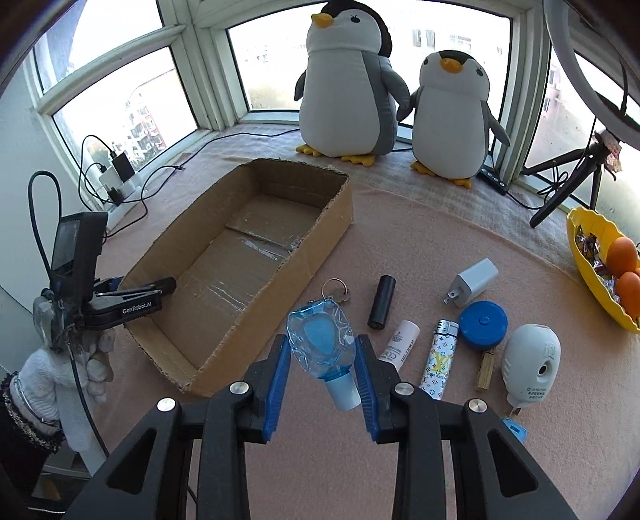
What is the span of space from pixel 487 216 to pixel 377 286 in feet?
0.686

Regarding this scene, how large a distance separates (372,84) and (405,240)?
24.5cm

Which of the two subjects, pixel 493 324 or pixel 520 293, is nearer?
pixel 493 324

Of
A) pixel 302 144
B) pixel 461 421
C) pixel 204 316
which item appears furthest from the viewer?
pixel 302 144

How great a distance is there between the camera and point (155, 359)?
0.161 m

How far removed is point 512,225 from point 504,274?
106 mm

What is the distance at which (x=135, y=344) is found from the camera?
238 mm

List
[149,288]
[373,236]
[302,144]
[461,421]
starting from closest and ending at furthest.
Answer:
1. [461,421]
2. [149,288]
3. [373,236]
4. [302,144]

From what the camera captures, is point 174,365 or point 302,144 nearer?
point 174,365

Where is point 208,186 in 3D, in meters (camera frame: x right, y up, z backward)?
(-0.208, 0.170, -0.402)

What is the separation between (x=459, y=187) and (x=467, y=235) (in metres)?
0.109

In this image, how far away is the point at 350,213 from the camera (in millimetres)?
276

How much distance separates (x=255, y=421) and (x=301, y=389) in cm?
14.3

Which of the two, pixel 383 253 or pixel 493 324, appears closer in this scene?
pixel 493 324

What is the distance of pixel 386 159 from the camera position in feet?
1.264

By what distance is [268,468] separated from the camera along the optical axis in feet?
0.527

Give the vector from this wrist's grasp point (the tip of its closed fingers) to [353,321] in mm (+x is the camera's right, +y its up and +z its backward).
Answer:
(30, -4, -100)

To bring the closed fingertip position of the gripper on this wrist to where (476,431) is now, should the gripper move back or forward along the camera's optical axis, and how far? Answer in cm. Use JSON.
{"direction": "back", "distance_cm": 7.8}

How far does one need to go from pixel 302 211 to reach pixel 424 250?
0.528 feet

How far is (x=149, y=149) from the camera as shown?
1.565 ft

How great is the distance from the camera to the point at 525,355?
14.1cm

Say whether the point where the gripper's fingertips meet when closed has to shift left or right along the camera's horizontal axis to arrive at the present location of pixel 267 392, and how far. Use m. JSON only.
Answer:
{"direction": "left", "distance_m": 0.019}

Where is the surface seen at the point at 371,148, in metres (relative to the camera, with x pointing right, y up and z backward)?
(0.082, 0.212, -0.358)

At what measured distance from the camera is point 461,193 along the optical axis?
319 millimetres

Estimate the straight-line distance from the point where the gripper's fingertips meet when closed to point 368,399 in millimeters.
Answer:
53

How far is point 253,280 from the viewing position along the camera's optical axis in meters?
0.263

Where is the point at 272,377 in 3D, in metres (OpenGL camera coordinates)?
(-0.018, -0.037, -0.085)
